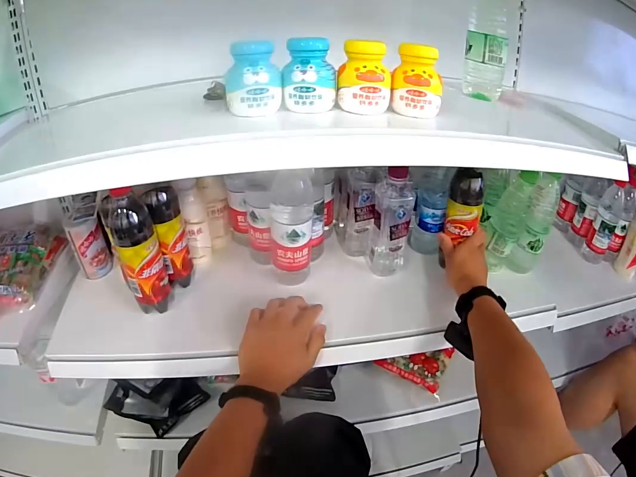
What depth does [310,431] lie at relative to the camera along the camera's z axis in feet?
1.637

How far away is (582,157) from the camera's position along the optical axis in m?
0.377

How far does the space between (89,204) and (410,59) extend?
0.560 meters

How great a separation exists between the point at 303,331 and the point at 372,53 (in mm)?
363

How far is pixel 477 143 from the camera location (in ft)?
1.195

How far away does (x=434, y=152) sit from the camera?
35.9 centimetres

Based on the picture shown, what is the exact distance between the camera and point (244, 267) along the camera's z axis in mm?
630

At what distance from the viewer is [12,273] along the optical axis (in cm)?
48.1

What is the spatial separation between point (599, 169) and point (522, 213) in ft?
0.676

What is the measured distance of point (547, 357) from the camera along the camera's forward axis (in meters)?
0.870

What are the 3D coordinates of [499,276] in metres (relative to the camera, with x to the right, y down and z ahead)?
(0.357, 0.068, 0.657)

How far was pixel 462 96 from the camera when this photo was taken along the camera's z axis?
0.521 meters

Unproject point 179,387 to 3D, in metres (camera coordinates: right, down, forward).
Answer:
(-0.308, 0.336, 0.738)

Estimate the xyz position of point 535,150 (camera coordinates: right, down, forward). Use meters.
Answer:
(0.254, -0.105, 0.366)

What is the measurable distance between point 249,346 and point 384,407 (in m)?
0.411

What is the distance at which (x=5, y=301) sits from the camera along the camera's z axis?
1.527 feet
